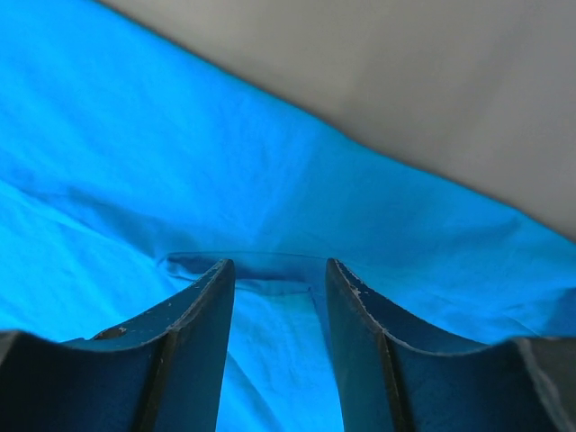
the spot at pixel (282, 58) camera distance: 15 centimetres
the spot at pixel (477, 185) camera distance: 15 centimetres
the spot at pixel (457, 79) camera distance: 14 centimetres
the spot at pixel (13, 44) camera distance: 17 centimetres
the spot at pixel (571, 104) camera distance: 13 centimetres
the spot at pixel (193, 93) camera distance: 16 centimetres
